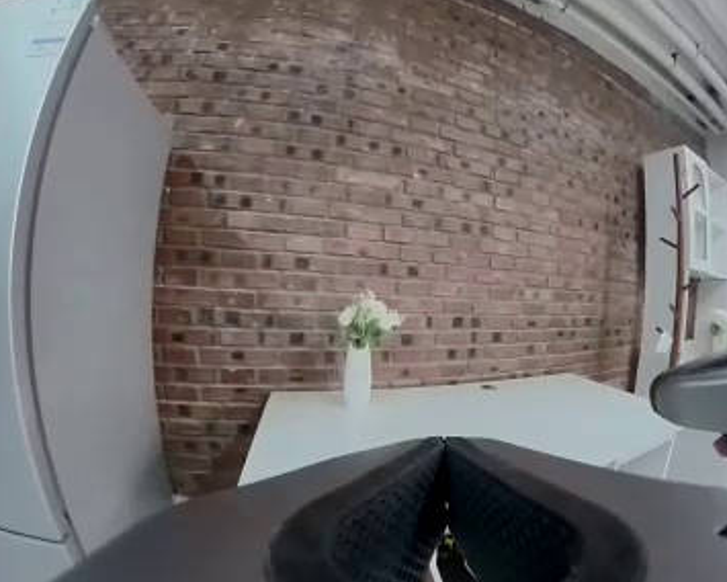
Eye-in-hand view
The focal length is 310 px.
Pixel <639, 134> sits 1.272 m from the camera.
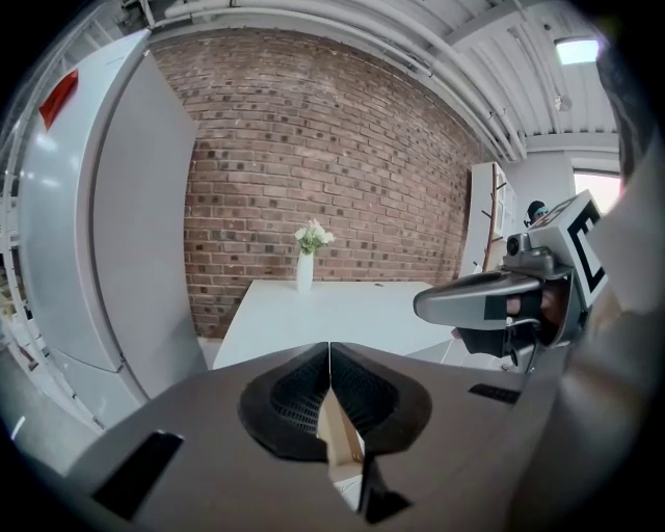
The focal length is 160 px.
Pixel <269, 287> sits 0.726 m from the camera.
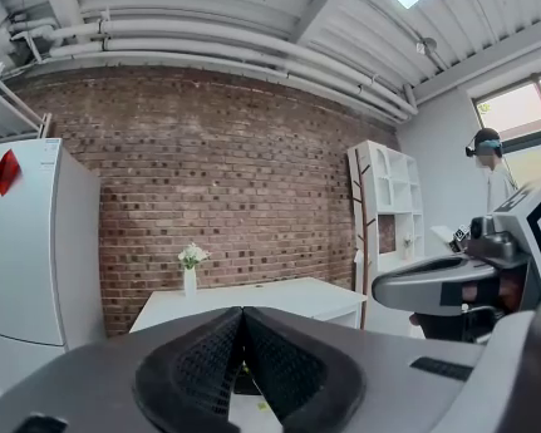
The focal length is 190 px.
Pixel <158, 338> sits 0.068 m from the camera.
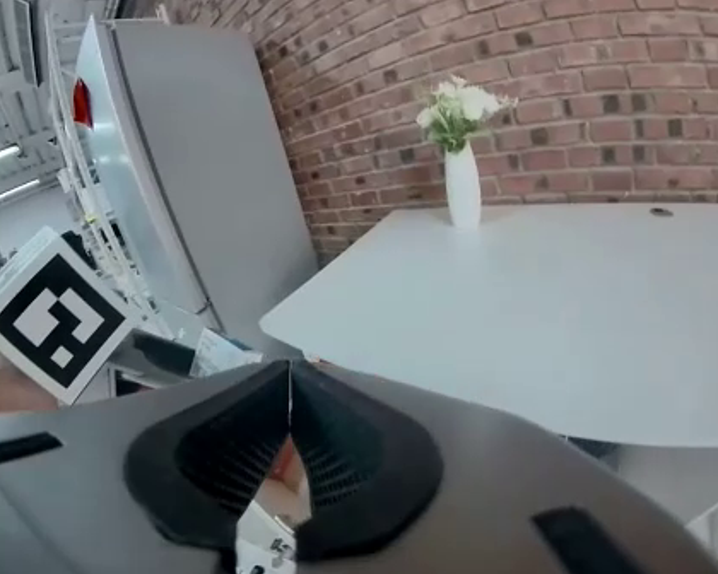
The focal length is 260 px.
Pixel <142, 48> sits 0.329 m from the camera.
